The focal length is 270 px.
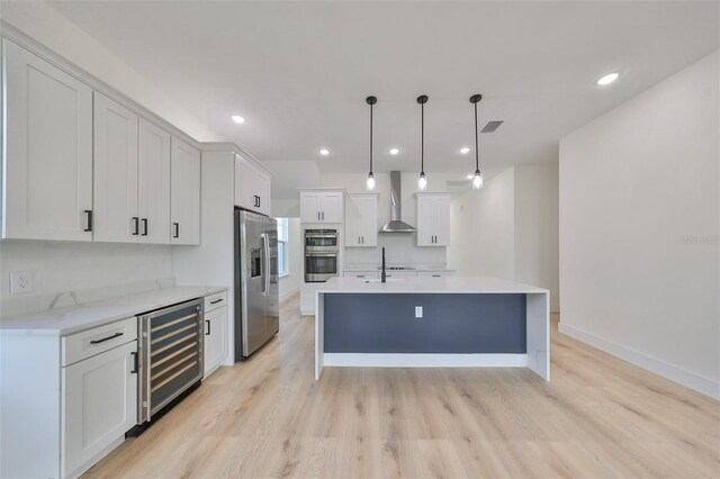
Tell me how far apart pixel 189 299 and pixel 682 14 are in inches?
169

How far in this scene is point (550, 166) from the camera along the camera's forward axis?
5266mm

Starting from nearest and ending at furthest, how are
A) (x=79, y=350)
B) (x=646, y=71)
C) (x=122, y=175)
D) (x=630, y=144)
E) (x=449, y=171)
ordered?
(x=79, y=350), (x=122, y=175), (x=646, y=71), (x=630, y=144), (x=449, y=171)

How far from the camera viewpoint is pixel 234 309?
9.84ft

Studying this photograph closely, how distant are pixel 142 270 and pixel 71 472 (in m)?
1.58

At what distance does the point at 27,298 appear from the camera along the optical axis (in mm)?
1668

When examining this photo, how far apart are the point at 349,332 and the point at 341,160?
3.14 m

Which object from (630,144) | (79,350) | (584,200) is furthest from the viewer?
(584,200)

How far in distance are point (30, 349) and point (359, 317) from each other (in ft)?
7.70

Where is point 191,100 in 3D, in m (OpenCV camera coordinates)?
(-1.83, -1.51, 2.93)

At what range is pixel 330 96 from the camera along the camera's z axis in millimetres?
2836

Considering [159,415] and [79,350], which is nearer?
[79,350]

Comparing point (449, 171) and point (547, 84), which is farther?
point (449, 171)

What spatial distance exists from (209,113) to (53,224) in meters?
2.15

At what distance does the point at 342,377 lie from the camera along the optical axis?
2709 mm

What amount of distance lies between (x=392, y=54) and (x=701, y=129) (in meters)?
2.79

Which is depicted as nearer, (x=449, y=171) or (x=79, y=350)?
(x=79, y=350)

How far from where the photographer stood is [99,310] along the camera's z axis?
1.77 metres

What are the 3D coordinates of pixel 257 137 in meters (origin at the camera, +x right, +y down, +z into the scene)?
(-1.50, -1.49, 3.93)

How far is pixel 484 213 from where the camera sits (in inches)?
263

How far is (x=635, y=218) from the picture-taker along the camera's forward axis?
2939 millimetres

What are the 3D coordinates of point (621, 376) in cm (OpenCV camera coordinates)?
(260, 136, 267)

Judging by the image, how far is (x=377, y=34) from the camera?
2.04 metres
